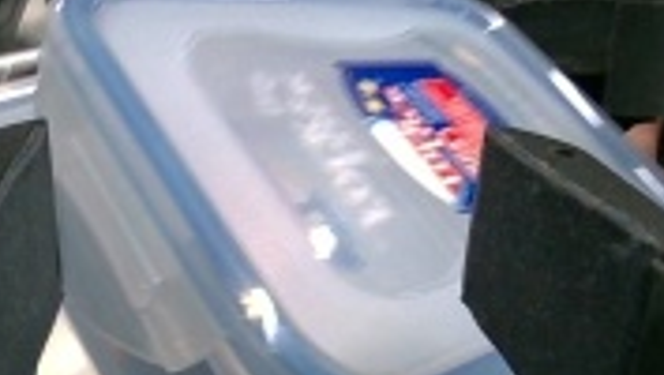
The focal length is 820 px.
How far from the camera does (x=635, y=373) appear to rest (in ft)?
0.265

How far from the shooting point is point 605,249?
0.085 m

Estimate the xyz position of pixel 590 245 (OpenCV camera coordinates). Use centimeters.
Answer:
(2.6, 0.6, 8.8)

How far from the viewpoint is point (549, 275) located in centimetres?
9.4

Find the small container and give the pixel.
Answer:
(298, 226)

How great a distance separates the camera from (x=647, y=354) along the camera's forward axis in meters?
0.080

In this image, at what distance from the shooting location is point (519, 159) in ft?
0.341

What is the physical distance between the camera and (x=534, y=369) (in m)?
0.097

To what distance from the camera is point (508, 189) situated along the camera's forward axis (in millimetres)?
105

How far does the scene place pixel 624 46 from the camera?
0.578 feet

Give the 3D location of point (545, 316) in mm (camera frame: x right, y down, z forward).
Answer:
(23, 14, 95)
